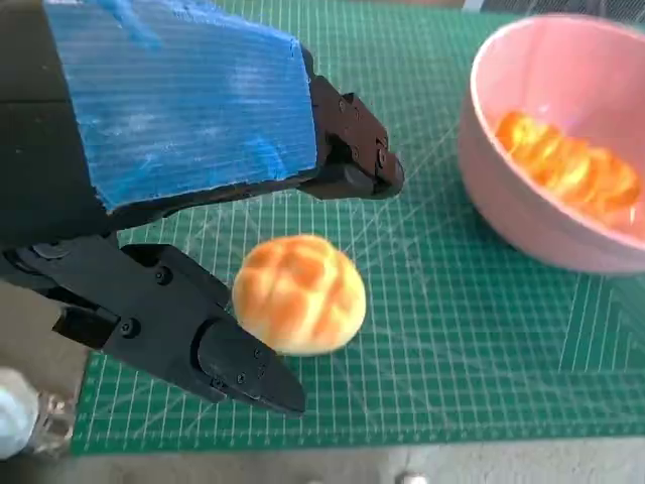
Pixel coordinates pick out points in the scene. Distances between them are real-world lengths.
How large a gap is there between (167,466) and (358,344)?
0.420 feet

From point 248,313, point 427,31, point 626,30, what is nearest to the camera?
point 248,313

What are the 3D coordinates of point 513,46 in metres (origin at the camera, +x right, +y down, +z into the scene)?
(0.134, -0.138, 0.273)

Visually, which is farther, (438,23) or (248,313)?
(438,23)

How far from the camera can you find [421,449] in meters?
0.23

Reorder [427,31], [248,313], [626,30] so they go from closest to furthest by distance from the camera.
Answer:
[248,313], [626,30], [427,31]

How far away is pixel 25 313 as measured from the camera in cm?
24.1

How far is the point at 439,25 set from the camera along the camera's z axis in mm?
422

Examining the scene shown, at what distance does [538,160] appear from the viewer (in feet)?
0.88

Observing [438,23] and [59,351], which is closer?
[59,351]

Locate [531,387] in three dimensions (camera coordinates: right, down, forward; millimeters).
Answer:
(135, 92, 252)

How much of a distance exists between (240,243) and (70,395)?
0.14 meters

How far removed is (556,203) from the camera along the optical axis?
0.20m

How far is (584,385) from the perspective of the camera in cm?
25.5

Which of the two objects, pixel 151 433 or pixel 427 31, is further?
pixel 427 31

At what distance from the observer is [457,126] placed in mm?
354

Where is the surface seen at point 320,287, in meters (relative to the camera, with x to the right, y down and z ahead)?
(0.000, 0.024, 0.219)

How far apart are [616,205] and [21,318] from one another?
393 mm

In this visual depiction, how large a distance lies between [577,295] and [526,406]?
0.10 metres

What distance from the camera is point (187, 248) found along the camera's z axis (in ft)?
0.89

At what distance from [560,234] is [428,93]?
20.8cm

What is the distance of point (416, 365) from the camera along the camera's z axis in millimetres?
251

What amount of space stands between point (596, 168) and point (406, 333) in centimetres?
17.4
